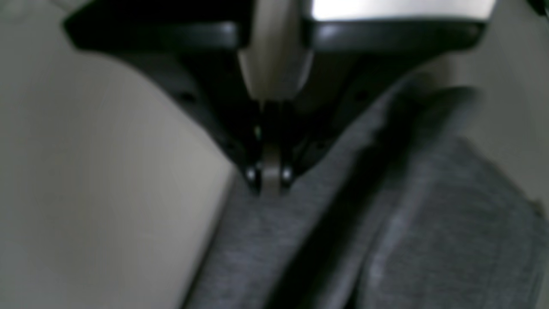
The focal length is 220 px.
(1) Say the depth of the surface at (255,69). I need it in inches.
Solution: It's roughly 5.0 inches from the lens.
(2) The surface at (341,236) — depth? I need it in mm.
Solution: Roughly 136 millimeters from the viewpoint.
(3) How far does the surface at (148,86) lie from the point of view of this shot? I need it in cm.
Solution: I'd estimate 10.8 centimeters.
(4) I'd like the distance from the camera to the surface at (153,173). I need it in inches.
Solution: Estimated at 4.2 inches.
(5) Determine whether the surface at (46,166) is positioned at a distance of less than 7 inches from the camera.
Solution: Yes.
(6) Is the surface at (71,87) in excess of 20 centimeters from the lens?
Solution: No.
